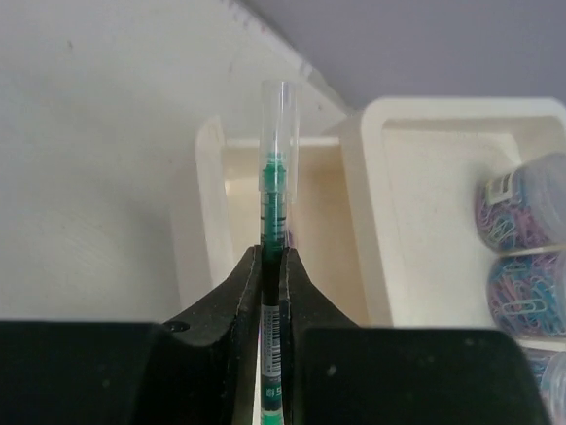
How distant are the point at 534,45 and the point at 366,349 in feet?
1.630

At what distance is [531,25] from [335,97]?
0.809 feet

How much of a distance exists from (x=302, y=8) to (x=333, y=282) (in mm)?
384

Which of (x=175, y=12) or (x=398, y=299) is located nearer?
(x=398, y=299)

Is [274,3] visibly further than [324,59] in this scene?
No

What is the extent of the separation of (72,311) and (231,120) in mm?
266

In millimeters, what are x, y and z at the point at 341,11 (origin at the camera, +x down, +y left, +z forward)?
(-251, -73, 469)

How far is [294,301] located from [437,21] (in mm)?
451

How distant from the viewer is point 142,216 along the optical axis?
39.2 cm

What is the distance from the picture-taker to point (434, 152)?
0.261 metres

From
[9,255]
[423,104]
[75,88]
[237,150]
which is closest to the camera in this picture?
[237,150]

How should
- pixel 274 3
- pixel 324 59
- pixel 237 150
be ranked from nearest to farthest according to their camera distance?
pixel 237 150 → pixel 274 3 → pixel 324 59

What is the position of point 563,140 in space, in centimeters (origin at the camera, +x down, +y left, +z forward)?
(-5.5, -21.5, 28.5)

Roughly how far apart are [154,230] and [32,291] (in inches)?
4.62

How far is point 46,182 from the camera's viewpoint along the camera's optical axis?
1.169 feet

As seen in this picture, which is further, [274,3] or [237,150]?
[274,3]

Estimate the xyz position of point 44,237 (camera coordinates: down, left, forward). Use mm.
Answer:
(23, 217, 348)

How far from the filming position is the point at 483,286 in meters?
0.259

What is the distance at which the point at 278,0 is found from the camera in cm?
49.4

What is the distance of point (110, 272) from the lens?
36.9 centimetres

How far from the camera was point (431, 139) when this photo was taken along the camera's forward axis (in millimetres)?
261

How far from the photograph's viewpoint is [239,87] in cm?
47.4

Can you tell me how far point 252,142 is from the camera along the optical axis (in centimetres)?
20.8
